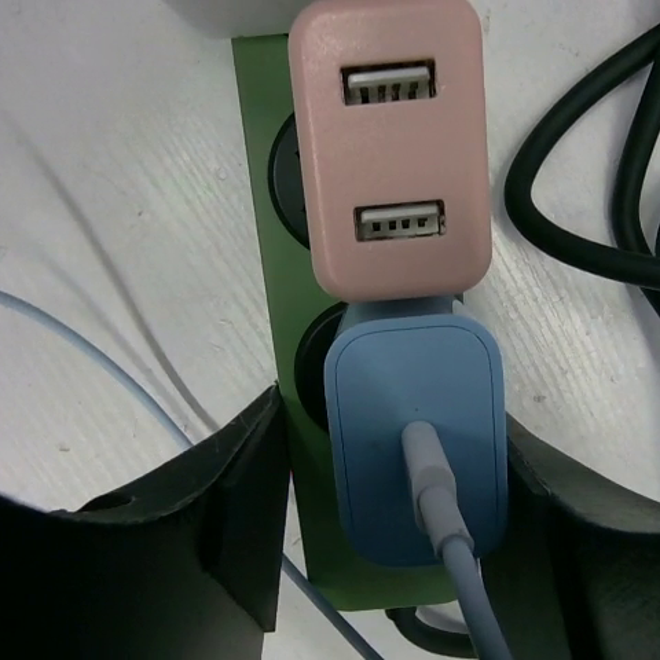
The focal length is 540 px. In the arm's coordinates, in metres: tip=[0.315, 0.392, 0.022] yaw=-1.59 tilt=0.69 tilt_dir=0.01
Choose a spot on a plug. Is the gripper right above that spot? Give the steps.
Plug: at (387, 72)
Going straight down, the gripper lands at: (382, 403)
Error right in the image: about 0.003 m
Error up in the image: about 0.066 m
Image right, in the arm's axes = (cos(yaw), sin(yaw)) = (cos(-1.59), sin(-1.59)) = (-0.019, -1.000)
Image up, in the arm's axes = (-sin(yaw), cos(yaw)) = (1.000, -0.019)
Move = error right * image right + error up * image up = 0.003 * (-0.019, -1.000) + 0.066 * (1.000, -0.019) = (0.066, -0.004) m
Target = tip + move = (0.315, 0.392) + (0.066, -0.004) = (0.381, 0.388) m
Length of the move = sqrt(0.066^2 + (-0.004)^2) = 0.066 m
Lined up (within 0.02 m)? 0.066 >= 0.02, so no
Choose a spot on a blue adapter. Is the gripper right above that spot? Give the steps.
Blue adapter: at (409, 360)
Going straight down, the gripper lands at: (382, 403)
Error right in the image: about 0.006 m
Error up in the image: about 0.026 m
Image right, in the arm's axes = (cos(yaw), sin(yaw)) = (cos(-1.59), sin(-1.59)) = (-0.019, -1.000)
Image up, in the arm's axes = (-sin(yaw), cos(yaw)) = (1.000, -0.019)
Move = error right * image right + error up * image up = 0.006 * (-0.019, -1.000) + 0.026 * (1.000, -0.019) = (0.026, -0.006) m
Target = tip + move = (0.315, 0.392) + (0.026, -0.006) = (0.341, 0.386) m
Length of the move = sqrt(0.026^2 + (-0.006)^2) = 0.027 m
Lined up (within 0.02 m)? 0.027 >= 0.02, so no
